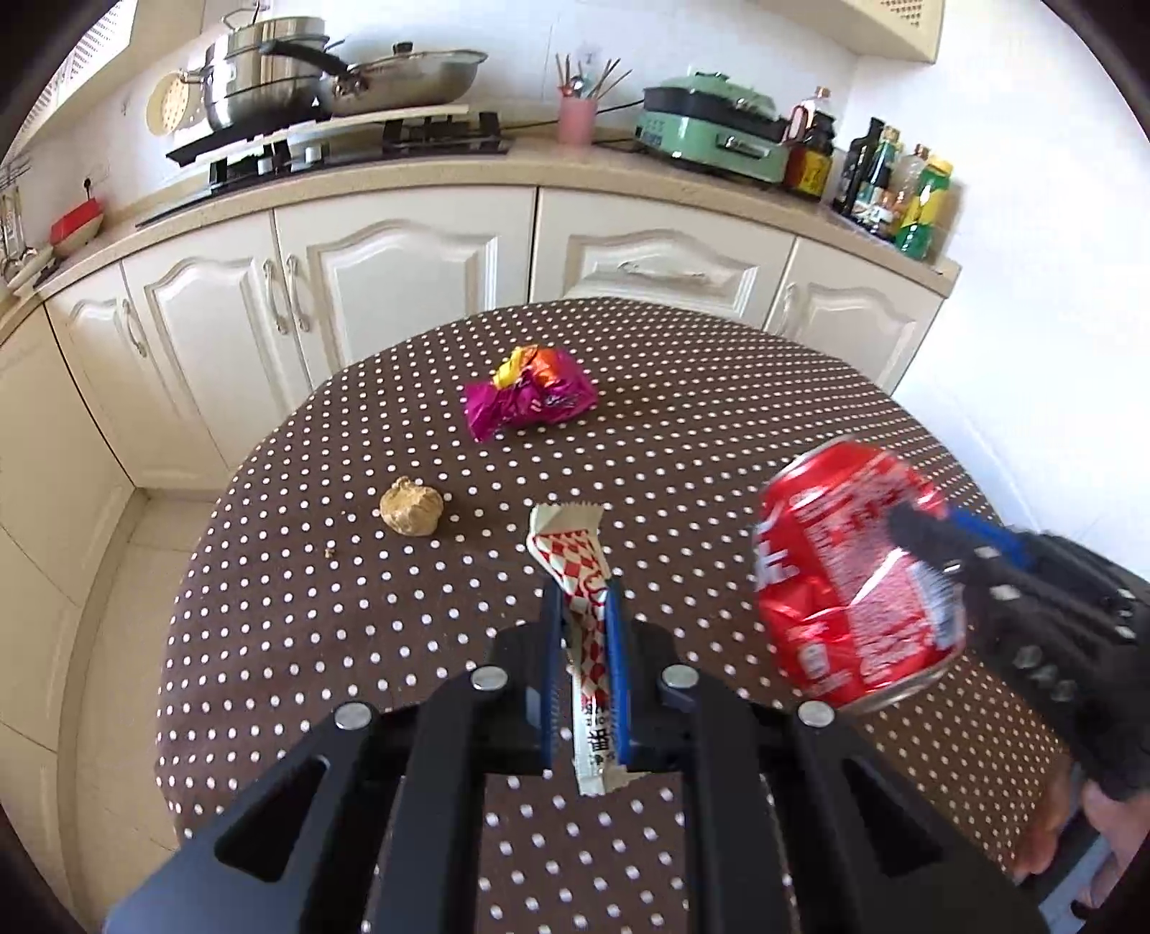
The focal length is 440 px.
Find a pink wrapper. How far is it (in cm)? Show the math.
Pixel: (528, 394)
Edge pixels: (517, 349), (536, 425)
Apparent span = sqrt((536 - 517)**2 + (425 - 349)**2) = 78 px
Physical span ~ 4.3 cm
Depth = focal length * physical span / apparent span = 440 * 4.3 / 78 = 24.3 cm
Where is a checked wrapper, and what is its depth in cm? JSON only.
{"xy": [575, 567], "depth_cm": 12.2}
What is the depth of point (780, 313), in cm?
67.4
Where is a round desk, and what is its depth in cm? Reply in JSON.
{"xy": [719, 401], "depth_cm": 28.3}
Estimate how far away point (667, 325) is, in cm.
34.5
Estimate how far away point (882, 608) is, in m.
0.13
